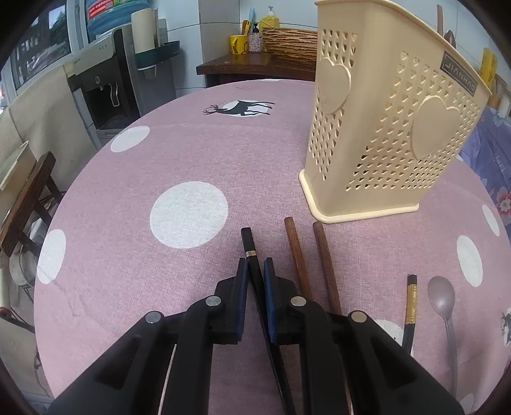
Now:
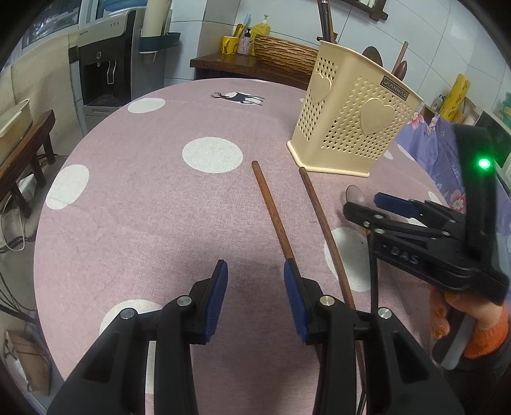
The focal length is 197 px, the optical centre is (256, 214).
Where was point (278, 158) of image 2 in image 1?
[283, 207]
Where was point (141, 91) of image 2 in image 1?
[151, 108]
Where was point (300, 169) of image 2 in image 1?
[315, 225]
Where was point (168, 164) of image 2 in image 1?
[133, 234]
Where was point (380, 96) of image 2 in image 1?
[441, 92]
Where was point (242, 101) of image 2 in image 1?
[243, 112]
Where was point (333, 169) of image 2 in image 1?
[369, 211]
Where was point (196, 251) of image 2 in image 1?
hidden
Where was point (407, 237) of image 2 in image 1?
moved
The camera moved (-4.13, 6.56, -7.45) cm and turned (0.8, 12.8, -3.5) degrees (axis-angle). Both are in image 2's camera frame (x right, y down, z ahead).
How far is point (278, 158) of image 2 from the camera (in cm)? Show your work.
In image 1: (283, 207)
Lens distortion: small
With the camera's turn undone = (283, 207) rotated by (-0.8, -12.8, 3.5) degrees = (239, 210)
Parallax in y = 210 - 158 = 52 px
Pixels from centre = 210 - 214 = -4 px
Depth = (focal length * move down - pixels from centre * move ahead) / parallax = (197 * 6.56 - (-4) * (-7.45)) / 52 = (1292.32 - 29.8) / 52 = 1262.52 / 52 = 24.3 cm
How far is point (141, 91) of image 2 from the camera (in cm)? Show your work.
In image 1: (151, 108)
Lens distortion: too large to triangulate
Depth ≈ 59.7 cm
